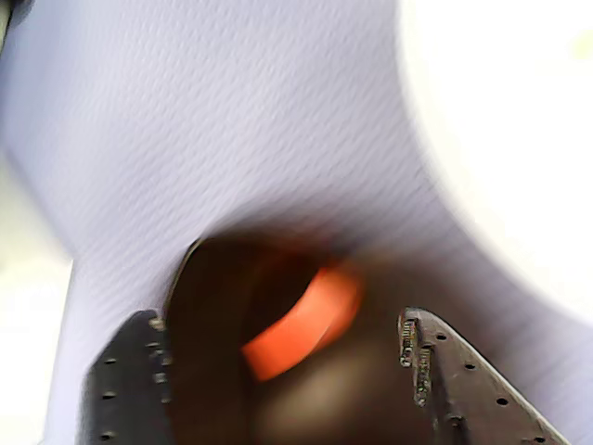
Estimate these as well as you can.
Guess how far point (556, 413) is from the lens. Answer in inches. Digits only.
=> 6.8
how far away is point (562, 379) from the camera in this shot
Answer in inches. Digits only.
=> 6.8
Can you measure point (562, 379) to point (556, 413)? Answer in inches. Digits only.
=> 0.6
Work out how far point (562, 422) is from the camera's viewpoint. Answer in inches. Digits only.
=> 6.7
